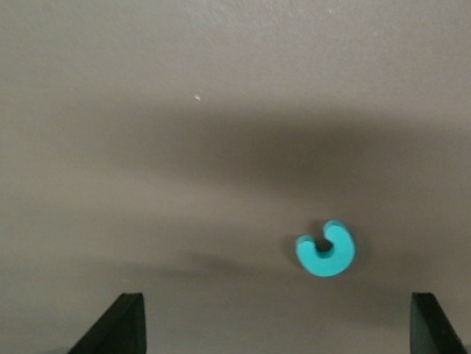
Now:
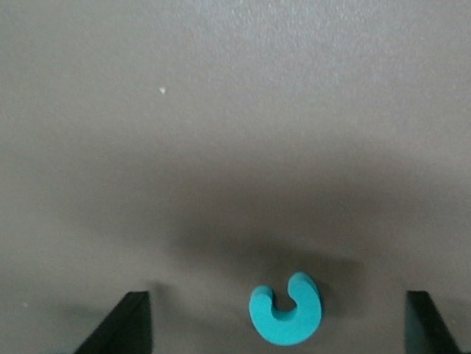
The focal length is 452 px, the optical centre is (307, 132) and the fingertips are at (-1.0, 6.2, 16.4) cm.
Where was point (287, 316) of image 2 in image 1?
[327, 254]
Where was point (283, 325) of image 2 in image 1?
[324, 261]
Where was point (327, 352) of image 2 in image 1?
[362, 275]
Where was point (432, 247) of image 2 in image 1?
[433, 183]
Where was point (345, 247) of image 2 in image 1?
[365, 193]
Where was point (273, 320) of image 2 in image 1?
[316, 259]
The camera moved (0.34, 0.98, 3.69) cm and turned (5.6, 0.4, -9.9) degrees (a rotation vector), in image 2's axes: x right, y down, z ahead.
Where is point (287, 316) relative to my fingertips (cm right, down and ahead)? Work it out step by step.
In image 1: (327, 254)
Lens distortion: small
With the camera's turn undone = (327, 254) rotated by (-5.6, -0.4, 9.9) degrees = (299, 304)
Shift in x = 299 - 287 = 12 px
Pixels from centre = 299 - 307 = -8 px
Depth = (focal length * move right - pixels from centre * move ahead) / shift = (452 * 0.34 - (-8) * 3.69) / 12 = (153.68 - (-29.52)) / 12 = 183.2 / 12 = 15.3 cm
Right of the camera = (x - centre x) * depth / focal length = (287 - 307) * 15.3 / 452 = -0.7 cm
Down from the camera = (y - centre y) * depth / focal length = (316 - 132) * 15.3 / 452 = 6.2 cm
Offset = (right, down, depth) - fingertips = (-0.7, 6.2, 15.3) - (-1.0, 6.2, 16.4) = (0.3, 0.0, -1.1) cm
If I closed now, would that point be between the fingertips? yes
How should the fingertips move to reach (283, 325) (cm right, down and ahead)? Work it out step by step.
In image 1: (324, 261)
Lens distortion: small
With the camera's turn undone = (324, 261) rotated by (-5.6, -0.4, 9.9) degrees = (294, 311)
Shift in y = 311 - 325 = -14 px
Pixels from centre = 311 - 132 = 179 px
Depth = (focal length * move down - pixels from centre * move ahead) / shift = (452 * 0.98 - 179 * 3.69) / (-14) = (442.96 - 660.51) / (-14) = -217.55 / (-14) = 15.5 cm
Right of the camera = (x - centre x) * depth / focal length = (283 - 307) * 15.5 / 452 = -0.8 cm
Down from the camera = (y - centre y) * depth / focal length = (325 - 132) * 15.5 / 452 = 6.6 cm
Offset = (right, down, depth) - fingertips = (-0.8, 6.6, 15.5) - (-1.0, 6.2, 16.4) = (0.2, 0.4, -0.9) cm
If I closed now, would that point be between the fingertips? yes
